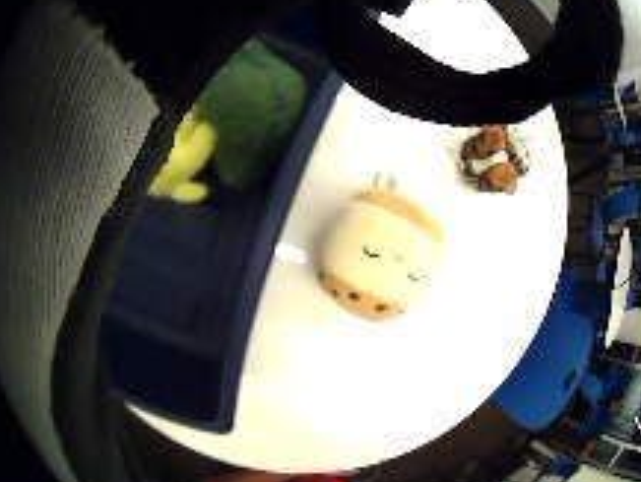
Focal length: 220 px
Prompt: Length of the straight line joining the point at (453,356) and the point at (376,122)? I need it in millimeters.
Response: about 367 mm

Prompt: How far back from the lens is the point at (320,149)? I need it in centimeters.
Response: about 24.8 cm

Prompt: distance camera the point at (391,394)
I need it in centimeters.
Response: about 25.8 cm

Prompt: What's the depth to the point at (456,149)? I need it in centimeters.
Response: about 28.4 cm

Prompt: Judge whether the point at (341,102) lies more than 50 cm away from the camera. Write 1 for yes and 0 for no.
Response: 0

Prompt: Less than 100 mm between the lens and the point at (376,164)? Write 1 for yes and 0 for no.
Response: 0

